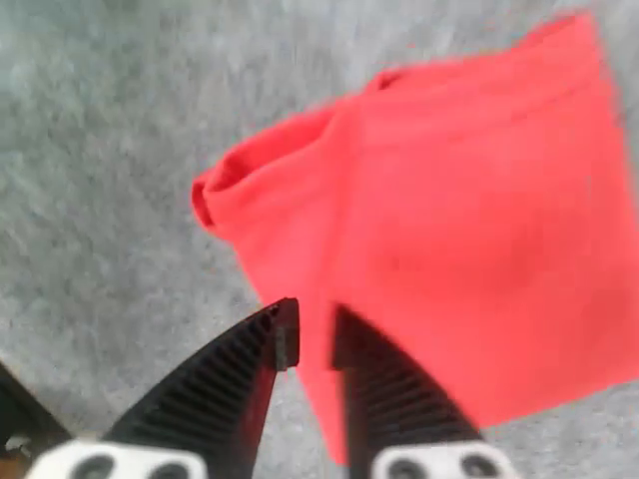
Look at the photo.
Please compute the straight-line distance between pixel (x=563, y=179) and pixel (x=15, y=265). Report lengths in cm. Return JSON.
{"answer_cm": 23.9}
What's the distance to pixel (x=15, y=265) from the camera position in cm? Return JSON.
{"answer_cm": 20.4}
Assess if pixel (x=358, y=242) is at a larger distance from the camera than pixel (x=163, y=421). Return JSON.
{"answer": true}
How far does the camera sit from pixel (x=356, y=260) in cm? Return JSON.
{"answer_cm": 18.9}
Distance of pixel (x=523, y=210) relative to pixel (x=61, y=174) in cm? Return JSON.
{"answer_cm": 19.0}
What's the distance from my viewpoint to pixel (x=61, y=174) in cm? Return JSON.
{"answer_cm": 18.6}
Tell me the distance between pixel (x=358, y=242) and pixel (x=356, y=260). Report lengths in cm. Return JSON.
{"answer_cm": 0.8}
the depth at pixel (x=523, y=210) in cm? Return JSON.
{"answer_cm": 18.4}
